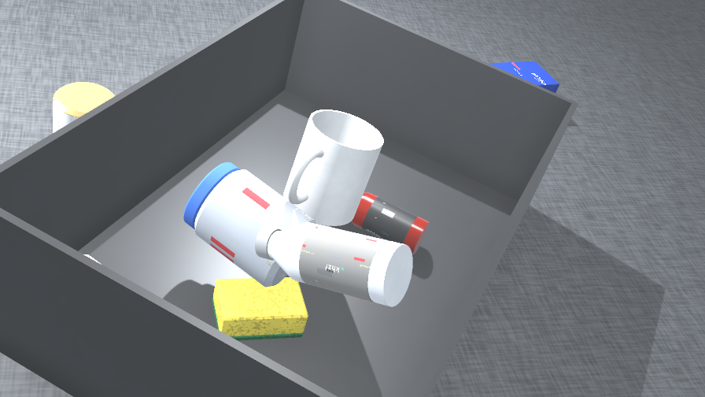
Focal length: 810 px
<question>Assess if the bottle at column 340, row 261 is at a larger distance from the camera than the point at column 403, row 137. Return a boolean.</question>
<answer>false</answer>
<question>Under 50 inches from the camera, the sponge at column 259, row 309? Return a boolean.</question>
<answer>true</answer>
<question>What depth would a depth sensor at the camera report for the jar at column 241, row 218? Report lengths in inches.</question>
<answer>31.1</answer>
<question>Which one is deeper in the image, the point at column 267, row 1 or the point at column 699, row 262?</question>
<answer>point at column 267, row 1</answer>
